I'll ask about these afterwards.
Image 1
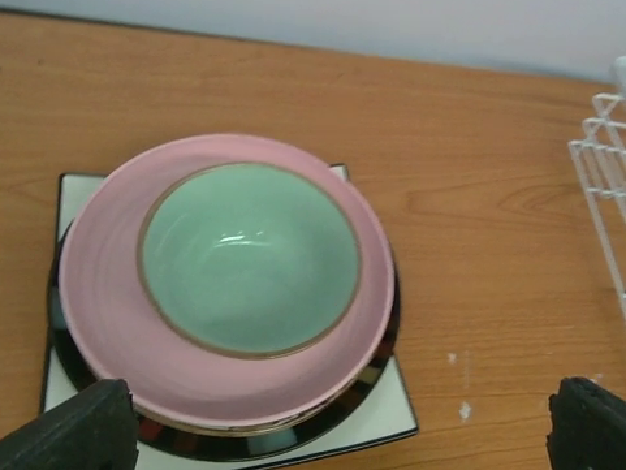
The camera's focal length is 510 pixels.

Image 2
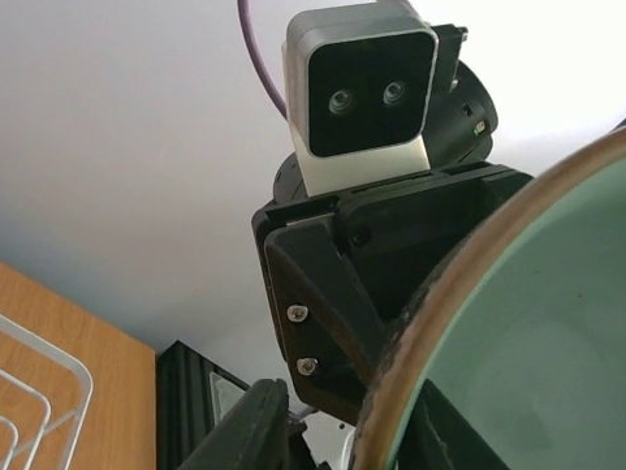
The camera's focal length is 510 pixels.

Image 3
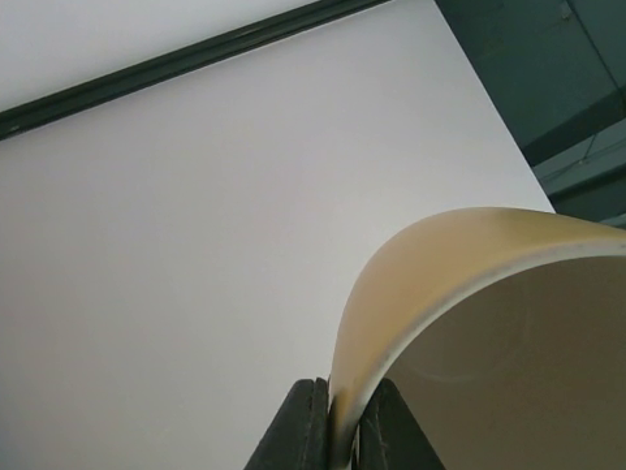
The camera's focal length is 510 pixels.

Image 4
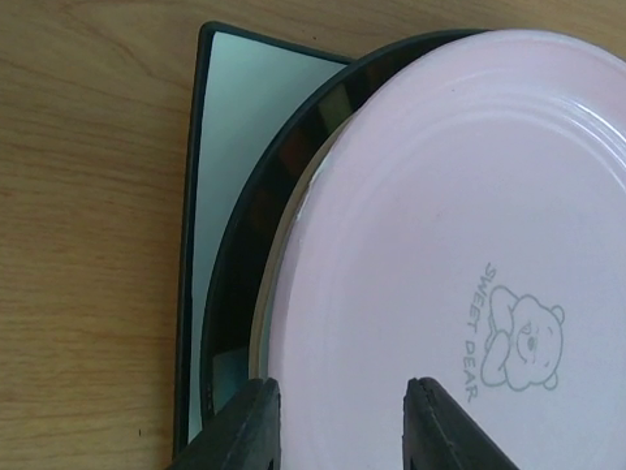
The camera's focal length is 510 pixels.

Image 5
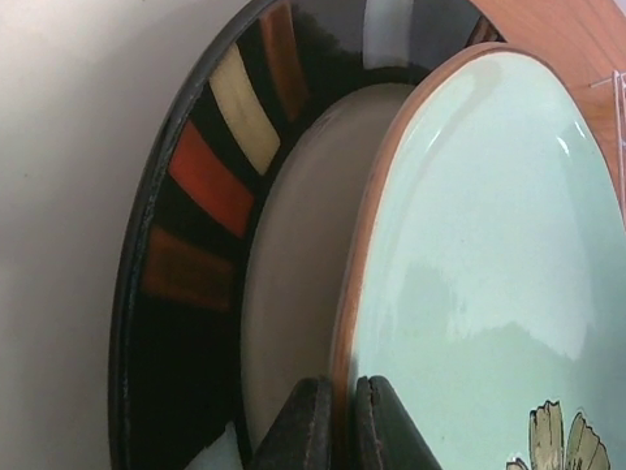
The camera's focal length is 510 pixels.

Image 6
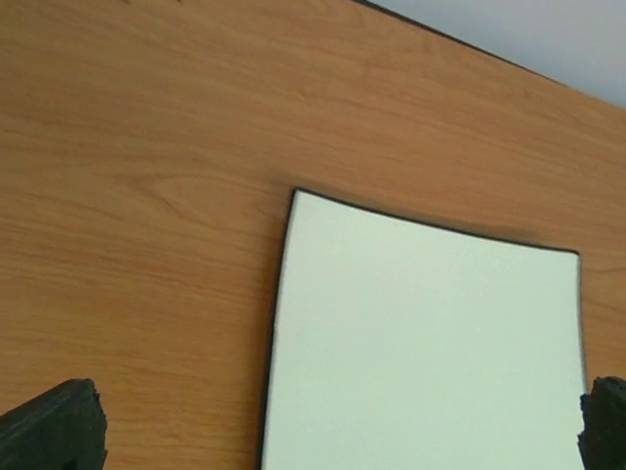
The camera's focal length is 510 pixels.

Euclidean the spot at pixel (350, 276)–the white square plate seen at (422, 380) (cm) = 7.5
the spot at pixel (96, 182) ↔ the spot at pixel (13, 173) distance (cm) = 3.9
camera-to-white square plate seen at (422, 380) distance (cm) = 30.3
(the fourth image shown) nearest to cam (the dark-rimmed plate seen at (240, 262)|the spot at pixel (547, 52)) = dark-rimmed plate seen at (240, 262)
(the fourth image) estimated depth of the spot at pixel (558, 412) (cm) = 17.9
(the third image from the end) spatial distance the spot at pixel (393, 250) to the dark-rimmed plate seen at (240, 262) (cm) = 4.8
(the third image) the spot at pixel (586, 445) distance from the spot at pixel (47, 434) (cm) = 76.9
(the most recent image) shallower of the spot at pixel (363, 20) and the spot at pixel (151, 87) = spot at pixel (151, 87)
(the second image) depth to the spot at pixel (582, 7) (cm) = 71.0
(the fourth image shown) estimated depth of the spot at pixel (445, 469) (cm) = 6.5
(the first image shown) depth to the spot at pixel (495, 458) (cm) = 33.8
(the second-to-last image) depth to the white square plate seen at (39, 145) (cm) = 10.7
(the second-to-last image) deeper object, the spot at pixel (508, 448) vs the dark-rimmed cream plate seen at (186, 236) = spot at pixel (508, 448)
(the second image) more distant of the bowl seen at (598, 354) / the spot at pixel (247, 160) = spot at pixel (247, 160)
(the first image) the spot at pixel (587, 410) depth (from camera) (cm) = 7.8
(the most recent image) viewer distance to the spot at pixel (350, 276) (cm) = 30.7
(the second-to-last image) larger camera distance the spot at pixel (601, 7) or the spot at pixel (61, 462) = spot at pixel (601, 7)
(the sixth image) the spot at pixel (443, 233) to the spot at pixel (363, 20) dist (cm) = 18.6
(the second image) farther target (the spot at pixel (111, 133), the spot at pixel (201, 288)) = spot at pixel (201, 288)
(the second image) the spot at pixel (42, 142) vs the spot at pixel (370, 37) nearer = spot at pixel (370, 37)
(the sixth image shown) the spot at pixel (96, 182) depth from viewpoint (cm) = 27.8
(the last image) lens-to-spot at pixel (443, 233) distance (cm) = 33.2
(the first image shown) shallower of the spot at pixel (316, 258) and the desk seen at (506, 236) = spot at pixel (316, 258)
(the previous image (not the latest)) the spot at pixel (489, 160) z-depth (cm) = 16.0
